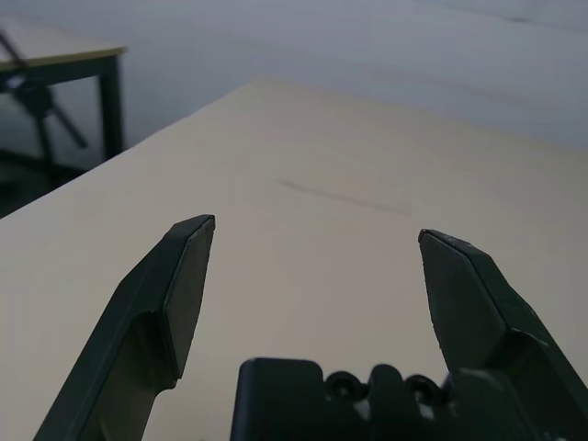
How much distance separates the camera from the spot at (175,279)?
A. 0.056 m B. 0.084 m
B.
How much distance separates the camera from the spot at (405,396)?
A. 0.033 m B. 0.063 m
B.
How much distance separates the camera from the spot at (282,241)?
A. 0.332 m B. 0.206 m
A.
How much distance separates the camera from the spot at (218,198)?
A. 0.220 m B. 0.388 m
B.
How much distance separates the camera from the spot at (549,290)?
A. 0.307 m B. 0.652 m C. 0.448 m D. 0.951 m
A.
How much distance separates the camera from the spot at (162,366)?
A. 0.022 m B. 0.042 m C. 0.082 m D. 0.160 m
C.
